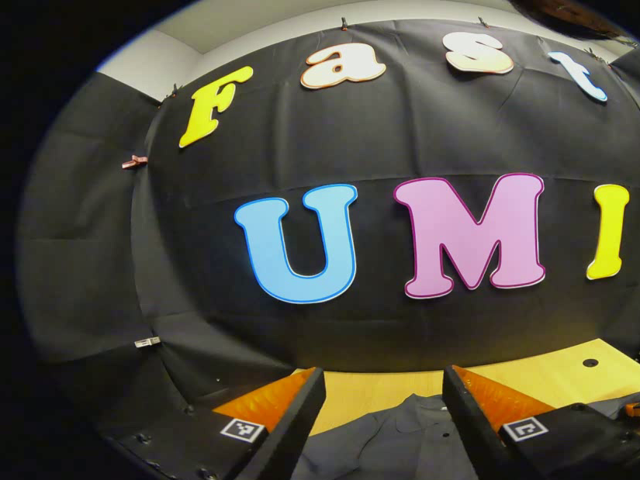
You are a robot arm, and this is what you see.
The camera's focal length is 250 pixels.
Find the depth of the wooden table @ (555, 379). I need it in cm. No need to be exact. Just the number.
33
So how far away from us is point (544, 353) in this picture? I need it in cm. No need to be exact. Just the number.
45
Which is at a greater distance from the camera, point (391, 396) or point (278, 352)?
point (278, 352)
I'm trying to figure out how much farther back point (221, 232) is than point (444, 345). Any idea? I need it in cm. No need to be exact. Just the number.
14
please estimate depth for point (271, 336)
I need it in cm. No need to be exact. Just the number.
72
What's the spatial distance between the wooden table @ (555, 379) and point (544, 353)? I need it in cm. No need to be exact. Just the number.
14
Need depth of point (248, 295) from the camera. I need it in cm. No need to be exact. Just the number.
70
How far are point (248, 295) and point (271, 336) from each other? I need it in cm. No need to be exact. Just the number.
16
